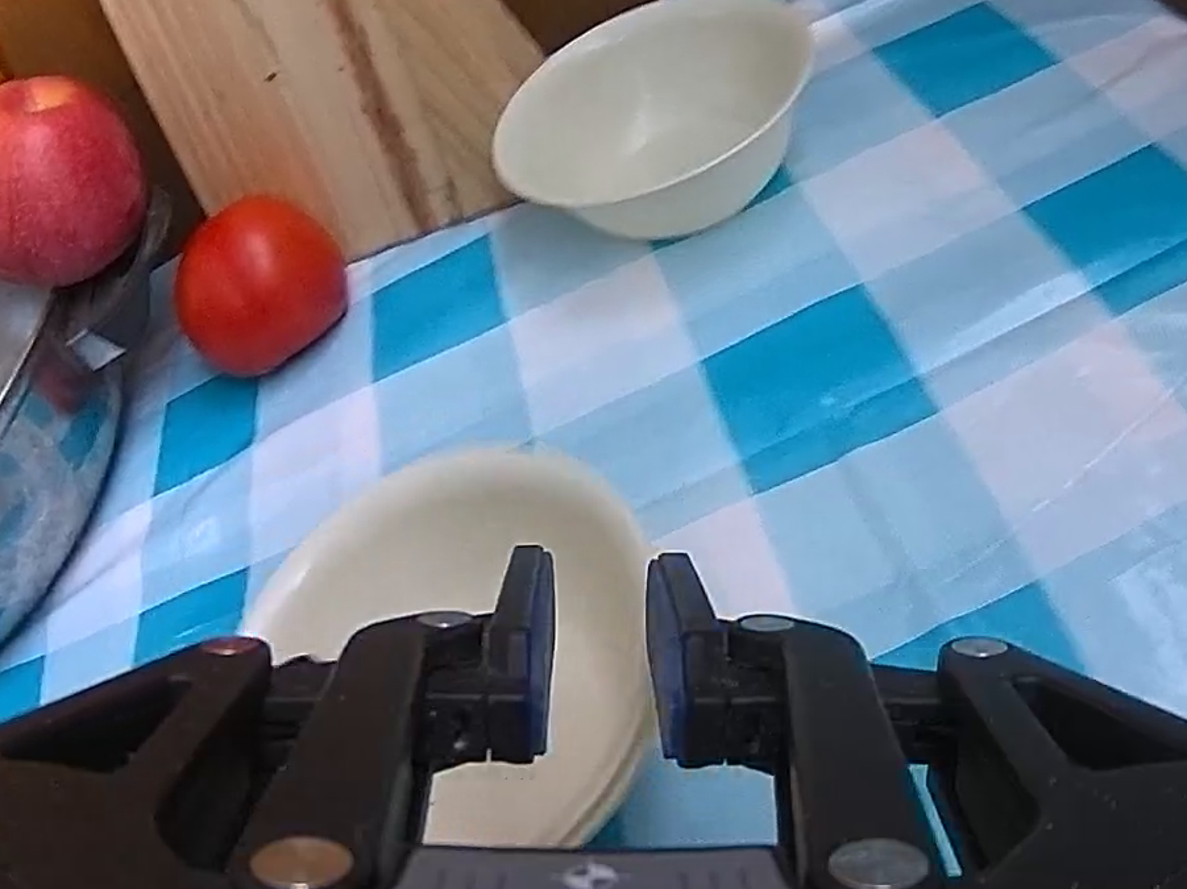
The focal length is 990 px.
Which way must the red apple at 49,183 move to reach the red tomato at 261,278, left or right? right
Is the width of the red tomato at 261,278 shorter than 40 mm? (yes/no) No.
